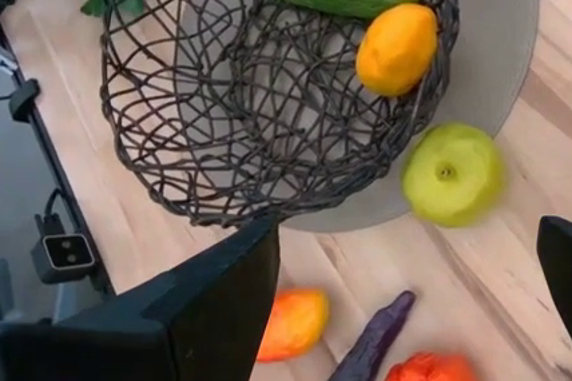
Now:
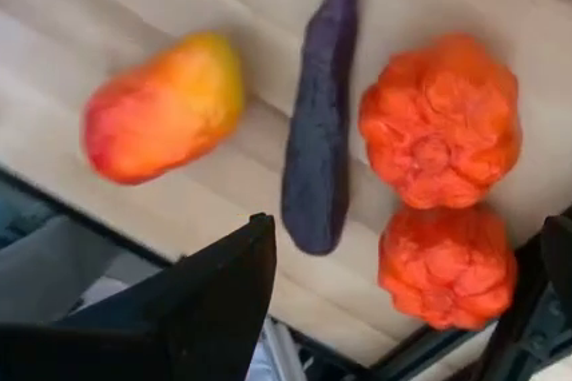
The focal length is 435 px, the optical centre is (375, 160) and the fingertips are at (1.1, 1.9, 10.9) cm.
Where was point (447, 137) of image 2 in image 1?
out of view
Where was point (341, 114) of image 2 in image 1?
[372, 372]
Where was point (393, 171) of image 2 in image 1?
out of view
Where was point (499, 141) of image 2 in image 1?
out of view
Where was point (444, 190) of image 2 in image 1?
out of view
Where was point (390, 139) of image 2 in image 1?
out of view
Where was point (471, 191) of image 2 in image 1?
out of view
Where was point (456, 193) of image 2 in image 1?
out of view
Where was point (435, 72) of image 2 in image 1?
[439, 372]
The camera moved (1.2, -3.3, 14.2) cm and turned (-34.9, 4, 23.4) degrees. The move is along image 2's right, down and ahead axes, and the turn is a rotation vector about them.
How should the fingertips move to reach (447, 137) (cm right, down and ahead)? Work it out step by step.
Match in image 1: out of view, so can't triangulate
Depth: about 17.8 cm
Right of the camera = (x - centre x) * depth / focal length = (447 - 375) * 17.8 / 435 = 2.9 cm
Down from the camera = (y - centre y) * depth / focal length = (137 - 160) * 17.8 / 435 = -0.9 cm
From the fingertips = (right, down, depth) - fingertips = (2.9, -0.9, 17.8) - (1.1, 1.9, 10.9) = (1.8, -2.8, 6.9) cm
If I closed now, would that point be between the fingertips? no
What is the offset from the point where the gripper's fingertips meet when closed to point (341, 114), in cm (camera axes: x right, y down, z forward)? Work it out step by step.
Match in image 1: (372, 372)
Lens distortion: small
Without the rotation = (372, 372) rotated by (34.9, -4, -23.4) degrees = (368, 90)
Disparity in x = 368 - 341 = 27 px
Pixels from centre = 368 - 375 = -7 px
Depth = (focal length * move right - pixels from centre * move ahead) / disparity = (435 * 1.2 - (-7) * 14.2) / 27 = (522 - (-99.4)) / 27 = 621.4 / 27 = 23.0 cm
Right of the camera = (x - centre x) * depth / focal length = (341 - 375) * 23.0 / 435 = -1.8 cm
Down from the camera = (y - centre y) * depth / focal length = (114 - 160) * 23.0 / 435 = -2.4 cm
From the fingertips = (right, down, depth) - fingertips = (-1.8, -2.4, 23.0) - (1.1, 1.9, 10.9) = (-2.9, -4.3, 12.1) cm
If I closed now, would that point be between the fingertips? no
